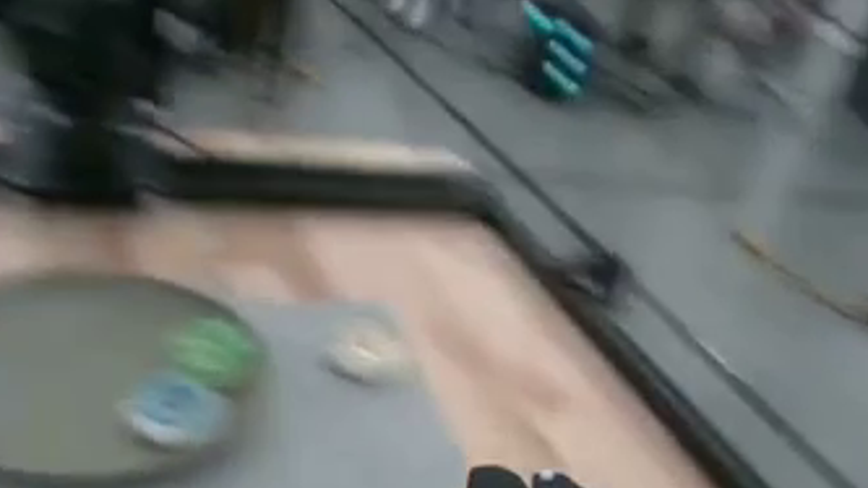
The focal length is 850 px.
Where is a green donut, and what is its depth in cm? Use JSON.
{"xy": [212, 348], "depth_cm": 50.6}
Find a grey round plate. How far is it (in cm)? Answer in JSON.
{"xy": [24, 361], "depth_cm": 48.7}
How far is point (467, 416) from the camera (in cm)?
55.0
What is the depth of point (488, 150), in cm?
385.4
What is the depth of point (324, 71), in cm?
393.3
